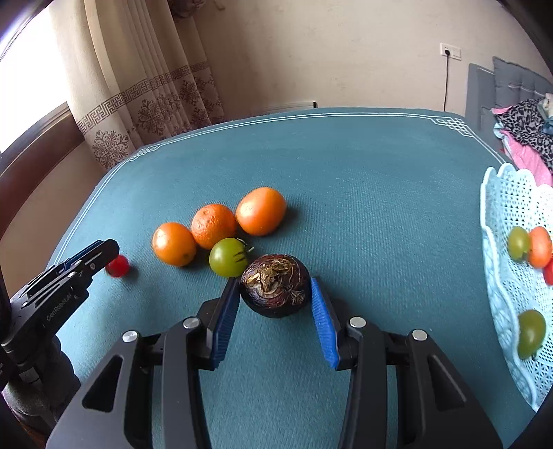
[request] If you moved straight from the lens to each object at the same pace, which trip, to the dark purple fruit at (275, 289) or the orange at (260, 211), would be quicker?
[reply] the dark purple fruit
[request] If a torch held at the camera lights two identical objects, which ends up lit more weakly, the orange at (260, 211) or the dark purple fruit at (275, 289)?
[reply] the orange
